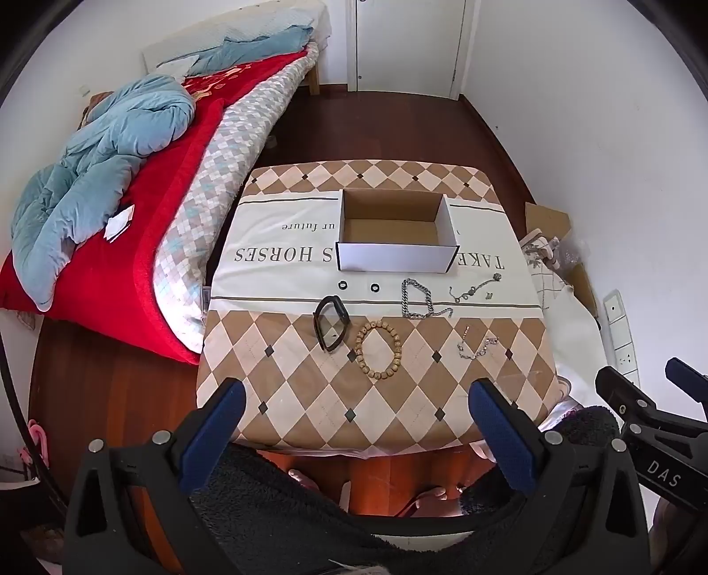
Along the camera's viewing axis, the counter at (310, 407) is 34.1 cm out.
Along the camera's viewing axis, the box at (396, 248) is 38.0 cm out.
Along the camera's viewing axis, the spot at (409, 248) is 38.0 cm out.
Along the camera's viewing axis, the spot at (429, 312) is 40.0 cm out.
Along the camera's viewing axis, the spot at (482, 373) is 35.8 cm out.
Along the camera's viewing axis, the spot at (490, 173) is 127.1 cm out.
